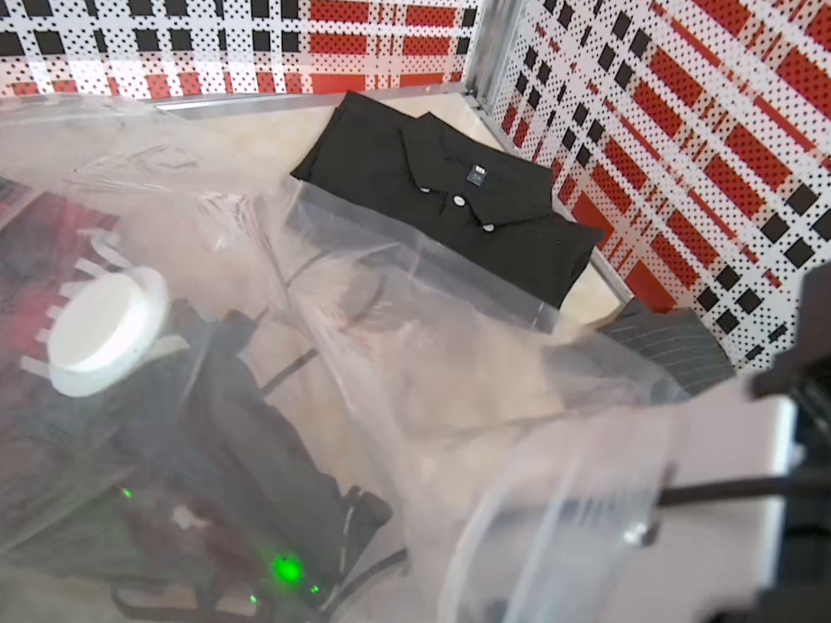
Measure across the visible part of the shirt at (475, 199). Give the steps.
Real size ≈ 29.7 cm
Opposite edges: (327, 125), (589, 257)
Size in pixels = √((589 - 327)² + (257 - 125)²) = 293 px
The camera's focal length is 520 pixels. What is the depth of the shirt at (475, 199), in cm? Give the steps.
Distance = focal length × real size / size in pixels = 520 × 29.7 / 293 = 52.7 cm
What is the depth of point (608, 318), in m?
0.536
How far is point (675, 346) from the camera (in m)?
0.514
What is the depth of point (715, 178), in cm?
51.9
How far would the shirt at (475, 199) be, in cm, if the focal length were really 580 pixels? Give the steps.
Distance = focal length × real size / size in pixels = 580 × 29.7 / 293 = 58.8 cm
